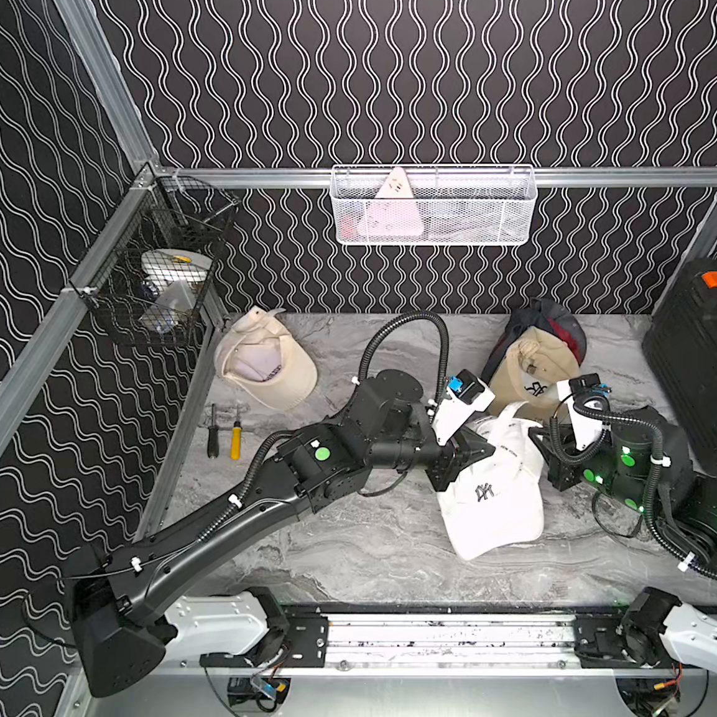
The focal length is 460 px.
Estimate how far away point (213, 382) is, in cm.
110.6
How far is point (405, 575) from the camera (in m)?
0.829
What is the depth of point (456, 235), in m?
0.921
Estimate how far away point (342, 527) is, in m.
0.884
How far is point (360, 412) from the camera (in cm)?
50.9
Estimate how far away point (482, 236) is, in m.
0.918
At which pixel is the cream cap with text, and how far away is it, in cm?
(256, 355), 113.8 cm
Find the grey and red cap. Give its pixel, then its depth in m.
(554, 318), 1.166 m
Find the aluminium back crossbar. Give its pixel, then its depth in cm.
(167, 176), 92.7 cm
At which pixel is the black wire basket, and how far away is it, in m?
(160, 265), 0.809 m
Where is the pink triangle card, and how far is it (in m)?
(381, 218), 0.893 m
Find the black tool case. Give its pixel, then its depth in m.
(708, 346), 0.891 m
